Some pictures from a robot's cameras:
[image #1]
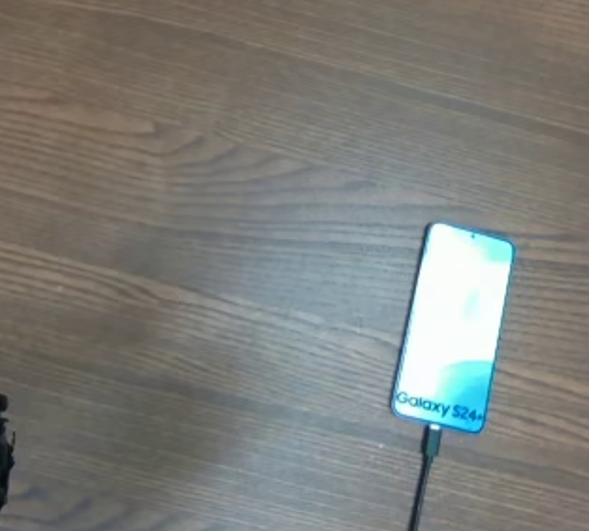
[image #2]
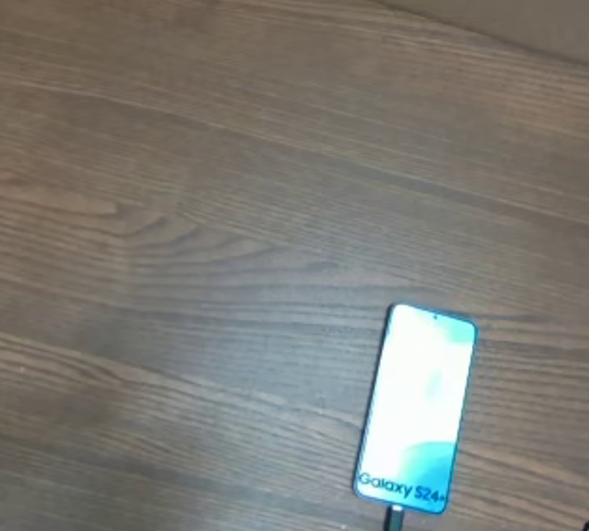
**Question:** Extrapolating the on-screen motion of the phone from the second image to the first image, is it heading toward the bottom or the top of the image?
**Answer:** the top

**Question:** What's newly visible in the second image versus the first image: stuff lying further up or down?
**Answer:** up

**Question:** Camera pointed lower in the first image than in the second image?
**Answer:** yes

